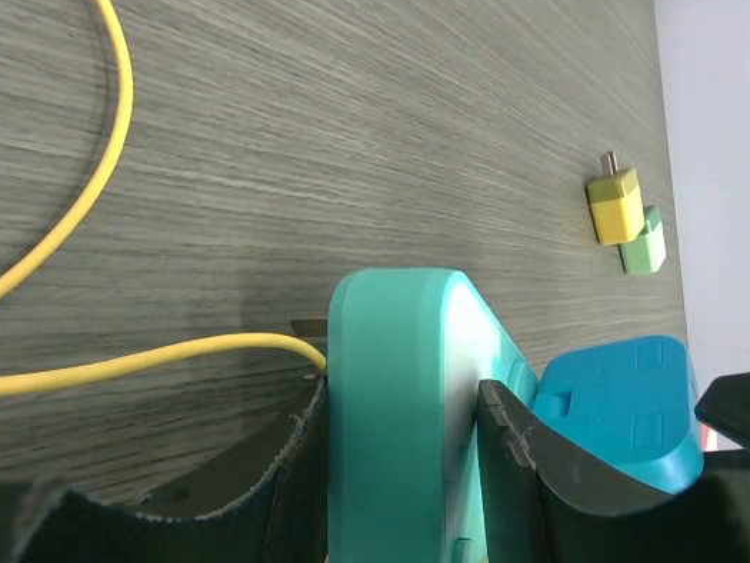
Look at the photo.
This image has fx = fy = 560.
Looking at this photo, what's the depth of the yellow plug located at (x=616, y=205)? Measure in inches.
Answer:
Around 14.8 in.
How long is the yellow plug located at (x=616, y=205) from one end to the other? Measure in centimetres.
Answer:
Around 6.1 cm.
